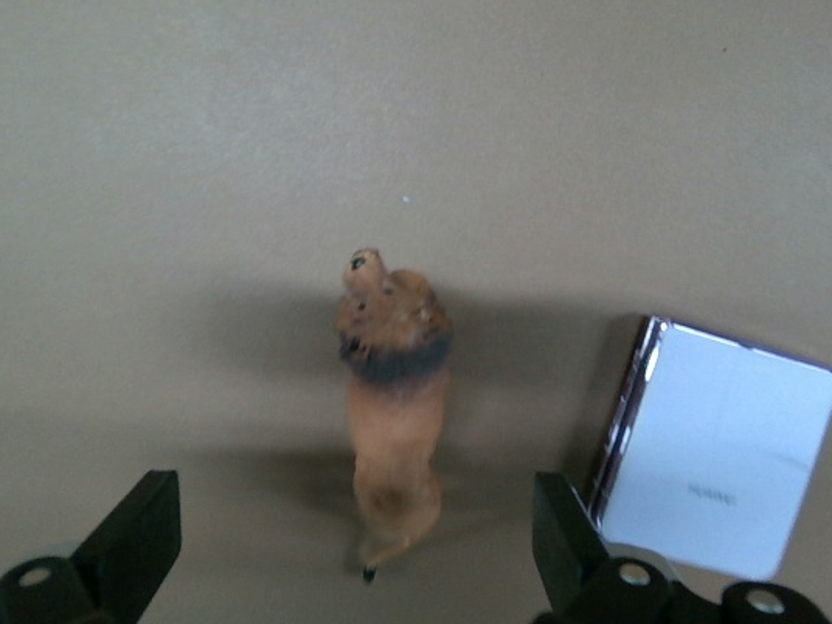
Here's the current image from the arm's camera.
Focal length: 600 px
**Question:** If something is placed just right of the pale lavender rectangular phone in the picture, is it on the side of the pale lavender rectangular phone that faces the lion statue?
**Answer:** no

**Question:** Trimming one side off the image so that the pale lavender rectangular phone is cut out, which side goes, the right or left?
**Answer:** right

